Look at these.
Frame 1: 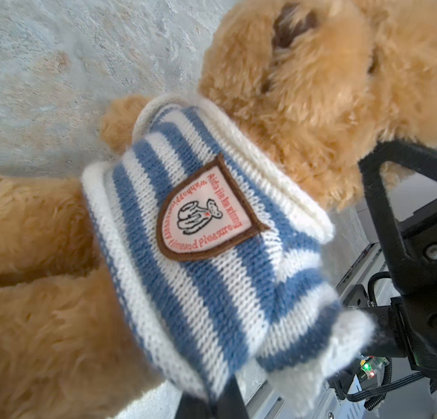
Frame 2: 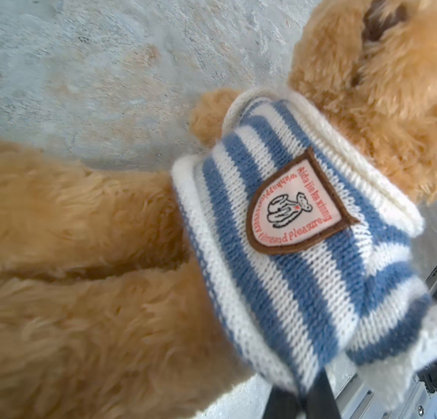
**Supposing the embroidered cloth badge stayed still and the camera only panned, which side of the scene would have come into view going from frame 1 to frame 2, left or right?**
left

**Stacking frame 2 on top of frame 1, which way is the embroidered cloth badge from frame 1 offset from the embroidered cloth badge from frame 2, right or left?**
left

